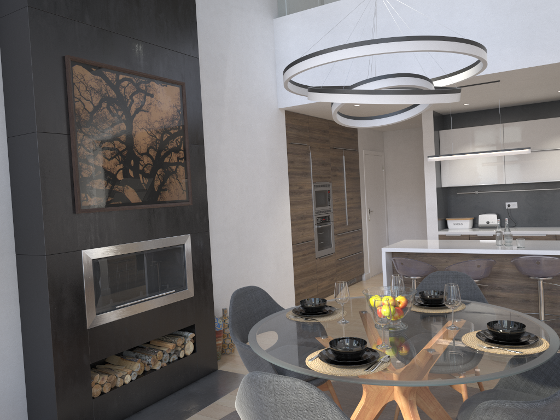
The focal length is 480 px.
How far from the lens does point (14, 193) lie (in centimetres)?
302

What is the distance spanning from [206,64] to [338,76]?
1.50 m

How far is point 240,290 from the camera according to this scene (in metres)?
3.14

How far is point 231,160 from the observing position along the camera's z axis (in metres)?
4.97

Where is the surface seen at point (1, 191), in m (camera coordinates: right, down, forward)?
(-1.72, -0.12, 2.99)

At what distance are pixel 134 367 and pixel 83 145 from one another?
1.60 meters

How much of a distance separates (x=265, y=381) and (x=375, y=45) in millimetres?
1379

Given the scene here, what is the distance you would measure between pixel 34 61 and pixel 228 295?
2.81 metres

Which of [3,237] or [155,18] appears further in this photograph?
[155,18]

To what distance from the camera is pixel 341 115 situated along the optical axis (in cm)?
262

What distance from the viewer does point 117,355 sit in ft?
12.1

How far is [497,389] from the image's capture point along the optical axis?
2363mm

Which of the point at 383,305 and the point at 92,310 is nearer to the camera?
the point at 383,305

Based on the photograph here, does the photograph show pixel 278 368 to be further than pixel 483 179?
No

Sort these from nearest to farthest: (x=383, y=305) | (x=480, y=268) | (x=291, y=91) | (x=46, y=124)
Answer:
(x=383, y=305) → (x=291, y=91) → (x=46, y=124) → (x=480, y=268)

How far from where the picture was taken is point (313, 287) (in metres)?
6.39

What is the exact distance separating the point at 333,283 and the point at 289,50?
3.23 metres

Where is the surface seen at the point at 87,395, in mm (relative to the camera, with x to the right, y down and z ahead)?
(-1232, 1187, 3100)

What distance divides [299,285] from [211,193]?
2005 mm

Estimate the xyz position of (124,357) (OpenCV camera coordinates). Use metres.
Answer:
(-1.16, 1.10, 3.61)

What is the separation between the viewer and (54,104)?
2.96 m

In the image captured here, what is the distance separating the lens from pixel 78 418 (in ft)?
9.99

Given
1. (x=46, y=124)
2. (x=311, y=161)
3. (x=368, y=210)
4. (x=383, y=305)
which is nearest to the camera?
(x=383, y=305)
